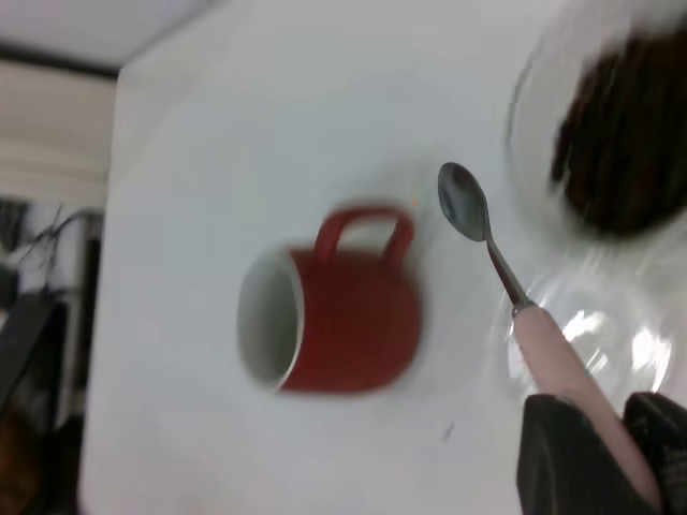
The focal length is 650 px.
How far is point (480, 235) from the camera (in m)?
0.217
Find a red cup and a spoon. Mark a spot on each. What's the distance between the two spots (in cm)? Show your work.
Red cup: at (330, 313), depth: about 34.9 cm
Spoon: at (559, 372), depth: about 13.9 cm
Difference across the image: about 5.1 cm
Depth difference = 34.9 - 13.9 = 21.0 cm
Total distance = sqrt(difference across the image^2 + depth difference^2) = sqrt(5.1^2 + 21.0^2) = 21.6 cm
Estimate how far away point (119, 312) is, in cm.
83.1
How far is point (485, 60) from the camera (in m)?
0.363
